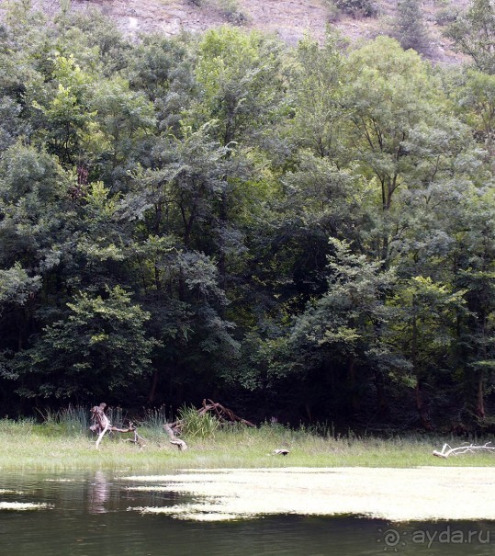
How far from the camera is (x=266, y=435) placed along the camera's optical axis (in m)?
29.4

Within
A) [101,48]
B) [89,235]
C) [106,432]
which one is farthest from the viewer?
[101,48]

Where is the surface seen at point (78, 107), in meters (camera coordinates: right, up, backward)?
(-7.29, 7.33, -33.50)

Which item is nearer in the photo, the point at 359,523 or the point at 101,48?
the point at 359,523

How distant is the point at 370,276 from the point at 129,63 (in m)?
17.7

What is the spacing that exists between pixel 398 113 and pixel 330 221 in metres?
6.23

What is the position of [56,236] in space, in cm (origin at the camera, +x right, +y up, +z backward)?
(-789, 171, -3206)

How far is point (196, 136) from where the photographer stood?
3319cm

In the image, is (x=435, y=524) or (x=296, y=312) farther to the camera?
(x=296, y=312)

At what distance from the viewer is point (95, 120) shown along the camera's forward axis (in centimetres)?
3519

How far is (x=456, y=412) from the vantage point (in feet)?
111

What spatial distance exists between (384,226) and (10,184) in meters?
15.8

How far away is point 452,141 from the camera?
3509 cm

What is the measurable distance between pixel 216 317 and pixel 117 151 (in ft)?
29.6

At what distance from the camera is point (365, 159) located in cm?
3631

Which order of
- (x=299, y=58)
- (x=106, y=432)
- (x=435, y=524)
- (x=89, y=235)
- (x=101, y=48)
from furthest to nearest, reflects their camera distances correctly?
(x=101, y=48) > (x=299, y=58) > (x=89, y=235) > (x=106, y=432) > (x=435, y=524)

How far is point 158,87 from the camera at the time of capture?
38.5 meters

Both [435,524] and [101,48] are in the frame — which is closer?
[435,524]

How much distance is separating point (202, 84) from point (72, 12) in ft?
134

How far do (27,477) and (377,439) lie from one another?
1571 centimetres

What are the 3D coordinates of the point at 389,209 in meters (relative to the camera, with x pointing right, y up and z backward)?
(6.72, 3.25, -36.66)

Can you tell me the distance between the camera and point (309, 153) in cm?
3409

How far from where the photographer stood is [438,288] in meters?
31.1
